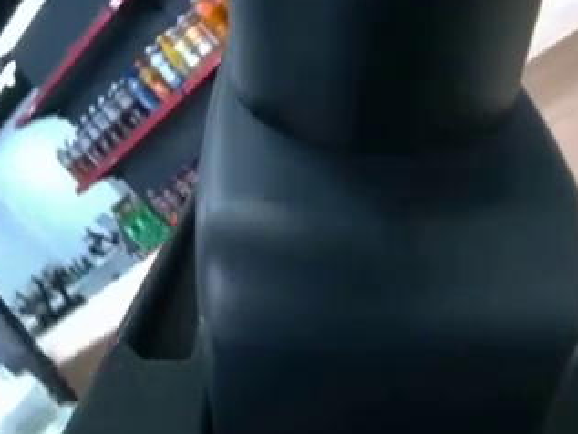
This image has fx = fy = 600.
Q: How far is the spot at column 39, row 68 from me, looking through this camera? Answer in meters. Use a full sentence.
A: In this image, the depth of the spot at column 39, row 68 is roughly 2.5 m.
Q: Along the camera's viewing axis, how much farther is the spot at column 79, row 81 than the spot at column 566, row 72? Answer in meters. Use a full sentence.
A: The depth of the spot at column 79, row 81 exceeds that of the spot at column 566, row 72 by 2.0 m.
Q: Quick check: how far is the spot at column 190, row 86 from the spot at column 79, row 81? Answer in meters. Use a full sentence.
A: A string stretched from the spot at column 190, row 86 to the spot at column 79, row 81 would measure 0.6 m.
